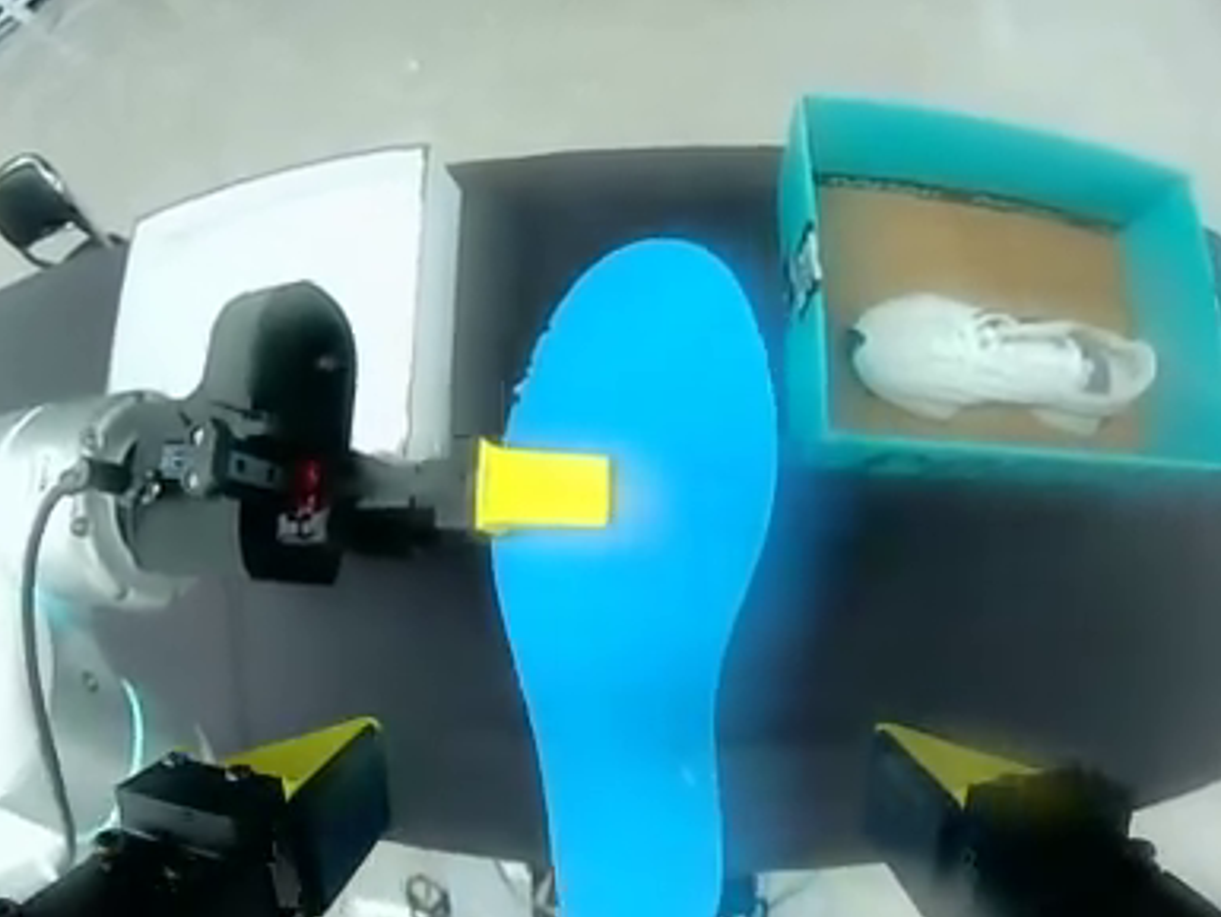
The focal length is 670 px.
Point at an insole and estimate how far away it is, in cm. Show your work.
Pixel: (645, 376)
Opposite edges: (495, 582), (737, 613)
Size in pixels = sqrt((737 - 495)^2 + (613 - 582)^2) = 244 px
True size: about 7.7 cm
Distance from the camera = focal length * true size / size in pixels = 670 * 7.7 / 244 = 21.1 cm
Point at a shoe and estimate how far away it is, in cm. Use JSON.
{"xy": [943, 356], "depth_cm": 49.9}
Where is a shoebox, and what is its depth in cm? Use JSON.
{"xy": [1006, 217], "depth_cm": 57.5}
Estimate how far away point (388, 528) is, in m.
0.20
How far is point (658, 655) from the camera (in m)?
0.20
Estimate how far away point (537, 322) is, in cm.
61.4
